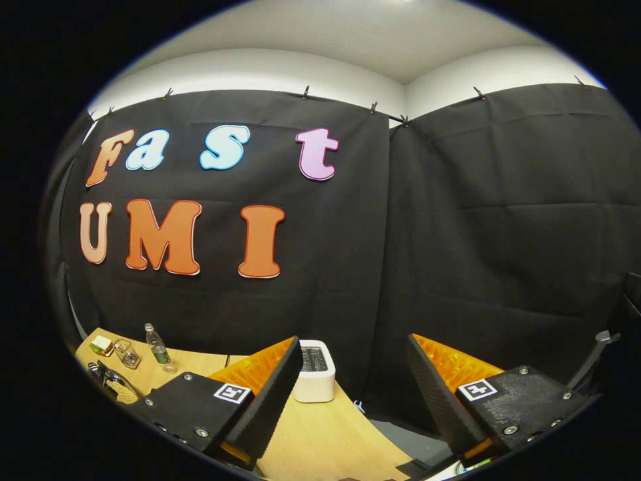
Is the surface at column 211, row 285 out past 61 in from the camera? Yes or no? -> no
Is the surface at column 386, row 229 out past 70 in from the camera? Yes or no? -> no
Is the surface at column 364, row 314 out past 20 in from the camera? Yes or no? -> yes
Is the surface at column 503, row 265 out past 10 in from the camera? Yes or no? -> yes
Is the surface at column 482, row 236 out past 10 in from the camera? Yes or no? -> yes
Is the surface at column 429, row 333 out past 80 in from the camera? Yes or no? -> no
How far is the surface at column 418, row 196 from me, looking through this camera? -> The depth of the surface at column 418, row 196 is 41.8 in.
